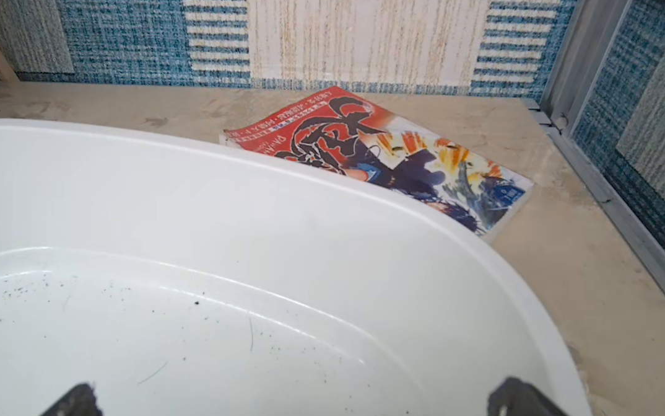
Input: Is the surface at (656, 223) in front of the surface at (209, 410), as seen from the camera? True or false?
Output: False.
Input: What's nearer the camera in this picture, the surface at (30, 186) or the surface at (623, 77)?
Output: The surface at (30, 186).
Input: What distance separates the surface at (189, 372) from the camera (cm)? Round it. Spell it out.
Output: Twenty-two centimetres.
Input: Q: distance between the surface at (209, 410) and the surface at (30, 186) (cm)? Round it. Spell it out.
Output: Fifteen centimetres.
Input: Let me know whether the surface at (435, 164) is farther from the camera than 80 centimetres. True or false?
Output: False.
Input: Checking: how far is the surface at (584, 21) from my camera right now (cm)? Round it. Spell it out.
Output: Forty-three centimetres.
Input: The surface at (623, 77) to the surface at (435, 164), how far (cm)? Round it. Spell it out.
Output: Twenty-three centimetres.
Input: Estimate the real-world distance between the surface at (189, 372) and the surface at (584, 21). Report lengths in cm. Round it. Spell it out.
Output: Forty-seven centimetres.
